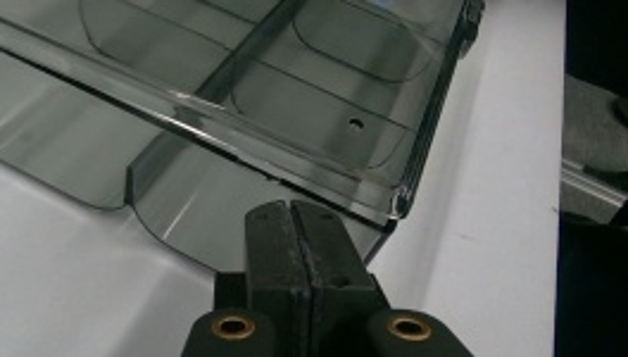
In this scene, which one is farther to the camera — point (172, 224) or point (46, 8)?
point (46, 8)

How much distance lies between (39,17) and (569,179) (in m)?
1.480

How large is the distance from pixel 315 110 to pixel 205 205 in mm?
86

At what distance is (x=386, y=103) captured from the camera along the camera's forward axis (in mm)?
216

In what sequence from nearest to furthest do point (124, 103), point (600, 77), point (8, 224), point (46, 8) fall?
1. point (124, 103)
2. point (8, 224)
3. point (46, 8)
4. point (600, 77)

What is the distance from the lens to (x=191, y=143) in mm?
110

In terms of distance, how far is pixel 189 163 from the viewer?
11.4 centimetres

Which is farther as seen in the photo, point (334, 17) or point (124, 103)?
point (334, 17)

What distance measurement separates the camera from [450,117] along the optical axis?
22.7 centimetres

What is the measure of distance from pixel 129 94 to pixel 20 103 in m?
0.035

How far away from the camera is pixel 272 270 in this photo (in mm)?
81

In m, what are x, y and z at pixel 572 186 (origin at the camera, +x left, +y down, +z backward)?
(-0.651, 0.025, -1.419)

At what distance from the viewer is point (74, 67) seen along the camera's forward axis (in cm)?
11.0

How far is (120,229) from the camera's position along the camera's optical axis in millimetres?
144

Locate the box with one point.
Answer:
(215, 70)

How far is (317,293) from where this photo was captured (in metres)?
0.075

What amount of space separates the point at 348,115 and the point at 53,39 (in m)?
0.116

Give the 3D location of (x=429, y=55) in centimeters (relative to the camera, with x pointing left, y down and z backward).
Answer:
(-5.0, -5.4, -24.5)
